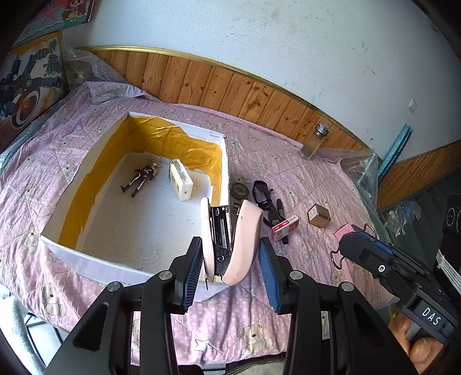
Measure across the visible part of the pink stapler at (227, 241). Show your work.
Actual span ~ 3.5 cm
Opposite edges: (202, 240), (258, 244)
Span in the image = sqrt((258 - 202)**2 + (244 - 240)**2) = 56 px
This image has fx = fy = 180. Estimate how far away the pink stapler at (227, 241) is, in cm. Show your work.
Distance from the camera = focal length * actual span / span in the image = 180 * 3.5 / 56 = 11.2 cm
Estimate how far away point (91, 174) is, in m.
0.227
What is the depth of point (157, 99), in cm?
63.4
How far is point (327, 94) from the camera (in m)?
0.642
